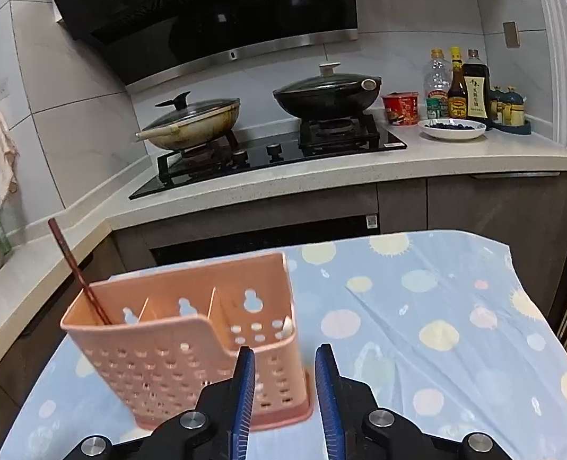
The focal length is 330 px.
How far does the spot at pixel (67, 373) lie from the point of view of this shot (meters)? Roughly 0.355 m.
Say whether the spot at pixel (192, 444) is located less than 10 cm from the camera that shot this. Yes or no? Yes.
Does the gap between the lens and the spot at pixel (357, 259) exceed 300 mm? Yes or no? Yes.
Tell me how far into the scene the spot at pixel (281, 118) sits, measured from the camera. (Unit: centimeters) Roughly 122.0 cm.
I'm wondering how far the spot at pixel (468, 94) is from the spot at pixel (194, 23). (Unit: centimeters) Roughly 92.0 cm.
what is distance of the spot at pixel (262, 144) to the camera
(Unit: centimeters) Roughly 107.6 cm.
